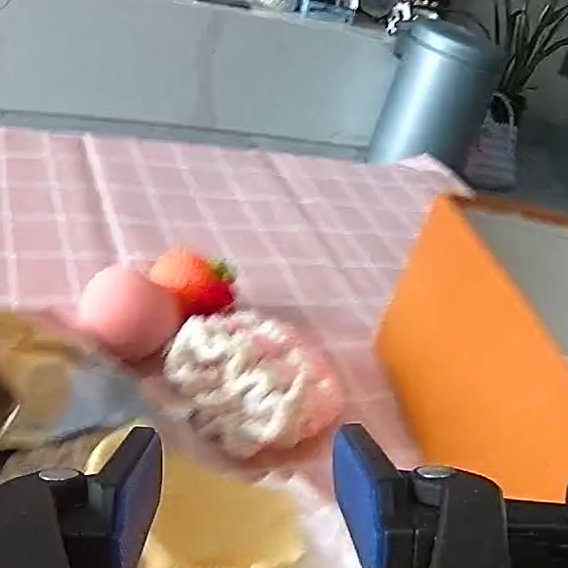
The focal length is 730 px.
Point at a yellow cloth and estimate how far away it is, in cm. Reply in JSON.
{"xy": [221, 546], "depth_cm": 27.1}
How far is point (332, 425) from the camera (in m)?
0.395
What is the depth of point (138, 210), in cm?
53.4
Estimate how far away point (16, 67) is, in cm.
149.1
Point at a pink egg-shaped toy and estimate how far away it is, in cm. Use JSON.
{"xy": [134, 316], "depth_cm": 37.4}
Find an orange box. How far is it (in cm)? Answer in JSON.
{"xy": [536, 342], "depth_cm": 30.9}
